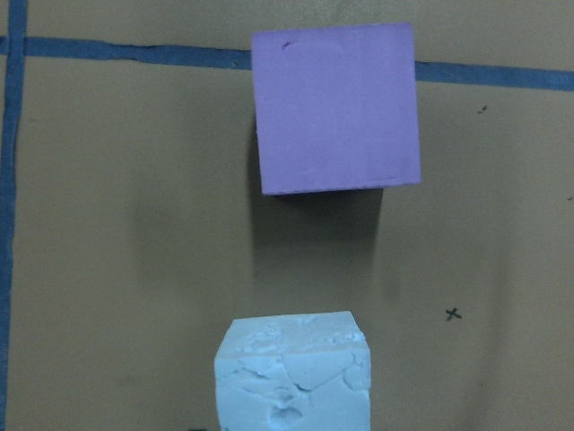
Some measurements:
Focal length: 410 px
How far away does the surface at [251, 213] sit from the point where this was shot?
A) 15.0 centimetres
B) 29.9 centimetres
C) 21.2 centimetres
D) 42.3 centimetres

C)

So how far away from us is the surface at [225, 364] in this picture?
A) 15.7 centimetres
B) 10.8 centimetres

A)

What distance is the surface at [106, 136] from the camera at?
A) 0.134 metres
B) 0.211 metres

B)

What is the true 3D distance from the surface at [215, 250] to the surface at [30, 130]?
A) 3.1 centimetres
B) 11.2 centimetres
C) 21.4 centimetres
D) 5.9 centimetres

B)

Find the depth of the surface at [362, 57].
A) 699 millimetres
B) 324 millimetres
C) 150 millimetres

C)

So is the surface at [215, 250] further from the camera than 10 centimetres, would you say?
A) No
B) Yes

B)

